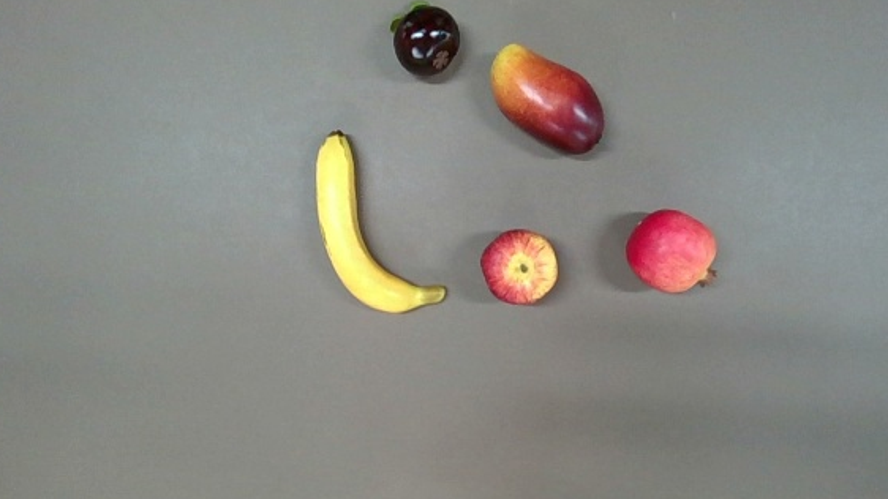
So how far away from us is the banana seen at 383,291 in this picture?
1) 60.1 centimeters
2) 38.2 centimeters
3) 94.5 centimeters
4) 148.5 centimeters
1
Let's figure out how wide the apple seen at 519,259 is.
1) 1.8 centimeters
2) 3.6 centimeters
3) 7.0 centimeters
3
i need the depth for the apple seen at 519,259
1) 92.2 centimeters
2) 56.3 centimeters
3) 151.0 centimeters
2
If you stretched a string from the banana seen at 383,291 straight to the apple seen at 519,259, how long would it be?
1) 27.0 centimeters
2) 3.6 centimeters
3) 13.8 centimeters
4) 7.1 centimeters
3
